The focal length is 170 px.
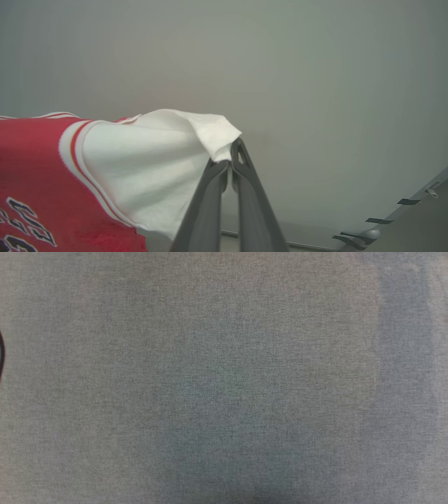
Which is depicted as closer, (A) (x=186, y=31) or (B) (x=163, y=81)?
(A) (x=186, y=31)

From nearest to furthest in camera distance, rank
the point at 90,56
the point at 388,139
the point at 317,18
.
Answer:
the point at 317,18 → the point at 90,56 → the point at 388,139

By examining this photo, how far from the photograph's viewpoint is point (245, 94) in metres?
0.263

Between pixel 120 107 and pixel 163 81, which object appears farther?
pixel 120 107

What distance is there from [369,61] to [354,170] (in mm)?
220

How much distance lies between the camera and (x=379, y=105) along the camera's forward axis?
0.250 metres

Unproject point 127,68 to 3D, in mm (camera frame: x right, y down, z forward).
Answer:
(-146, -86, 257)

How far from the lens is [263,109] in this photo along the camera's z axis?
0.274m

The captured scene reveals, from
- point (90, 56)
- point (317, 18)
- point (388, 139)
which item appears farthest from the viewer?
point (388, 139)

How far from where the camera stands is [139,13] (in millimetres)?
213

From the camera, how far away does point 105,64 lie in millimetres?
257

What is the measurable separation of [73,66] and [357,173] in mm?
550

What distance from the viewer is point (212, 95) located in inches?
10.59

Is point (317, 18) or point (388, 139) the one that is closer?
point (317, 18)

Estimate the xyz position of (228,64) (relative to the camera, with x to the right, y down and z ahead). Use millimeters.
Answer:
(7, -84, 239)

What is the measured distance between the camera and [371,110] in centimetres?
25.6

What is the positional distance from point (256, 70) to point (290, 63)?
45 mm

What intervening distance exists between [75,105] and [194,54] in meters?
0.252

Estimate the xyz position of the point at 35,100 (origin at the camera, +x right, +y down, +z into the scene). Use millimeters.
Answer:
(-363, -47, 312)

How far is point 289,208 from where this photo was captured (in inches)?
17.12

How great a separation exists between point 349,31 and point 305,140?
0.172m

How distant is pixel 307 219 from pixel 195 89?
18.11 inches

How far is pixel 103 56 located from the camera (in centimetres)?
24.9
